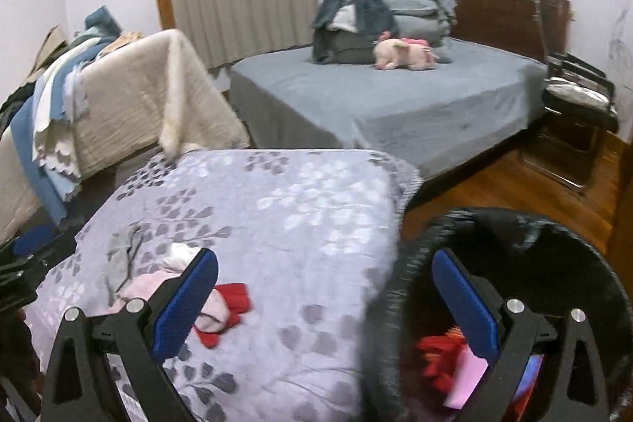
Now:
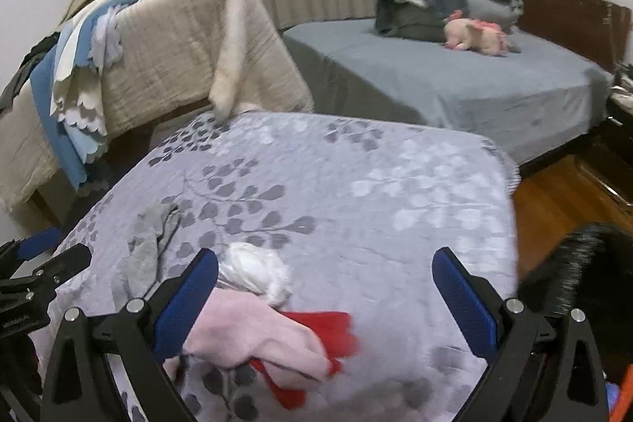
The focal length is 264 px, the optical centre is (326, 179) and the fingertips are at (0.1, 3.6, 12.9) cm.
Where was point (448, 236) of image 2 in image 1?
[322, 230]
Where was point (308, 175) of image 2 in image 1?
[230, 198]
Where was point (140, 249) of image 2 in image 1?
[116, 256]
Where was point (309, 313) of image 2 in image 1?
[221, 284]
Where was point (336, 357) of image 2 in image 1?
[236, 312]
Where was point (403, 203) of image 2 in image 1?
[292, 211]
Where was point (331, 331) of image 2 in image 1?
[232, 294]
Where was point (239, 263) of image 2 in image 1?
[176, 254]
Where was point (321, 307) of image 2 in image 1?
[229, 281]
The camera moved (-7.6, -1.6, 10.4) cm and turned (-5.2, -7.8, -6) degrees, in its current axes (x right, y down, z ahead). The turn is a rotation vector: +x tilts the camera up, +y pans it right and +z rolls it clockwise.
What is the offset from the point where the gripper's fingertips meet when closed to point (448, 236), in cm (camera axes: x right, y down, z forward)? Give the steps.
In image 1: (322, 230)
Lens distortion: too large to triangulate
Depth by eye ≈ 21.7 cm
Right of the camera ≈ 11.0 cm
Down from the camera ≈ 5.2 cm
From the fingertips = (right, down, depth) - fingertips = (11.0, 5.2, 21.7) - (0.1, 3.6, 12.9) = (10.9, 1.6, 8.8) cm
Would the fingertips close on that exact spot? no
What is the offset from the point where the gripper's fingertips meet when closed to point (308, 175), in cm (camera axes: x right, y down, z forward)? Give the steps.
In image 1: (230, 198)
Lens distortion: too large to triangulate
Depth by eye ≈ 31.3 cm
Right of the camera = (x - centre x) * depth / focal length = (308 - 326) * 31.3 / 264 = -2.1 cm
Down from the camera = (y - centre y) * depth / focal length = (175 - 179) * 31.3 / 264 = -0.5 cm
From the fingertips = (right, down, depth) - fingertips = (-2.1, -0.5, 31.3) - (0.1, 3.6, 12.9) = (-2.2, -4.1, 18.4) cm
Would the fingertips close on that exact spot? no
